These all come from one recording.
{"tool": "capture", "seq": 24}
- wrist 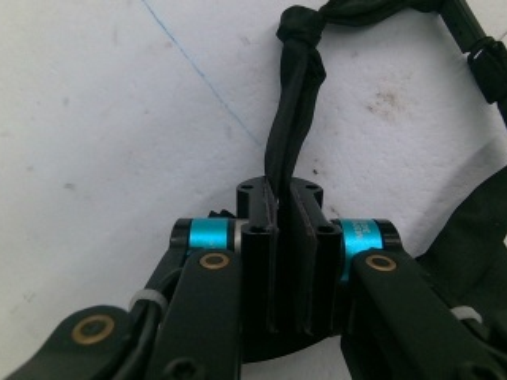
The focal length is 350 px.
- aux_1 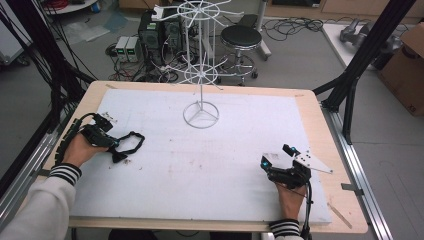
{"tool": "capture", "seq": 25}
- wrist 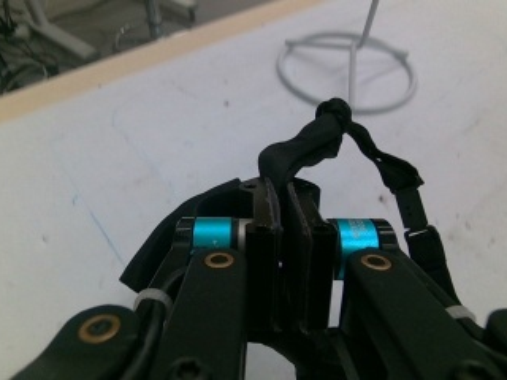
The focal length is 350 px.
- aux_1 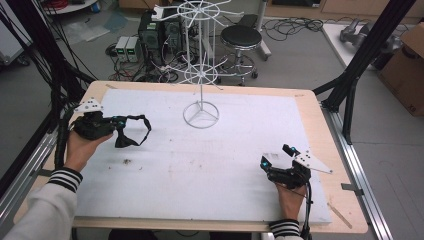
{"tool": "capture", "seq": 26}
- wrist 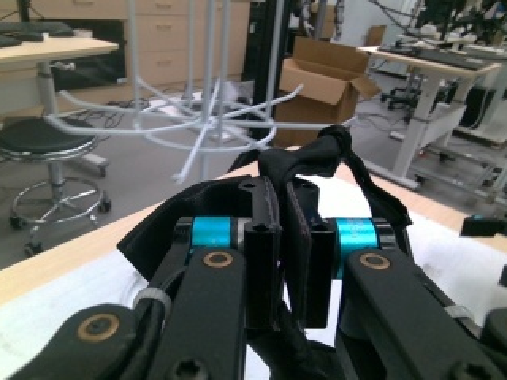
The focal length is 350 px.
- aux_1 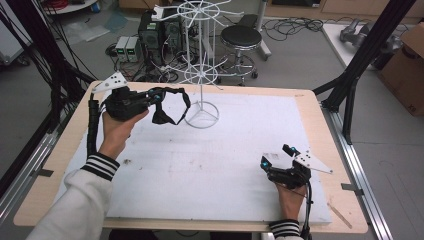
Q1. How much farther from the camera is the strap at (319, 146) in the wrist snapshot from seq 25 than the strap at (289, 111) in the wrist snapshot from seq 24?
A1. 32 millimeters

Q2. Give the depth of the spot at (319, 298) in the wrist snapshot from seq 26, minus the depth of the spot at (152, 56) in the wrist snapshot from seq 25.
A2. -304 millimeters

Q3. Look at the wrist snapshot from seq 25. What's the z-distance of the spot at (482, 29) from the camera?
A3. roughly 415 millimeters

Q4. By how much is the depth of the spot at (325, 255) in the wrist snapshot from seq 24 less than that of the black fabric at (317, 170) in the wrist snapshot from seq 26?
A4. 62 millimeters

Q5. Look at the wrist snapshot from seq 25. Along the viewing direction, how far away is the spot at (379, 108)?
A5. roughly 310 millimeters

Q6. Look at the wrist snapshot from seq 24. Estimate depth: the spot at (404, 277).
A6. roughly 65 millimeters

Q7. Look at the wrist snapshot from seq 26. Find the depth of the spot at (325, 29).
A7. roughly 3791 millimeters

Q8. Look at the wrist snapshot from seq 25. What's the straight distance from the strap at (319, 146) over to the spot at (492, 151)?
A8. roughly 240 millimeters

